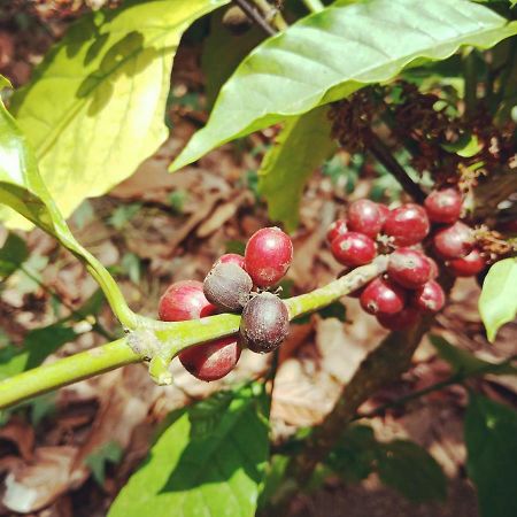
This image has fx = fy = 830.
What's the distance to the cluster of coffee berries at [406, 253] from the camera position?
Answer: 0.238 m from the camera.
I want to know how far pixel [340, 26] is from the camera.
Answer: Estimated at 0.238 m.
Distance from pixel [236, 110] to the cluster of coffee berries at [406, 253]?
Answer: They're about 0.063 m apart.
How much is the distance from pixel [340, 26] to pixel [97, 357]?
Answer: It's about 0.121 m.
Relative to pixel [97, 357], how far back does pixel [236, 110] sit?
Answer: 0.046 m, approximately.
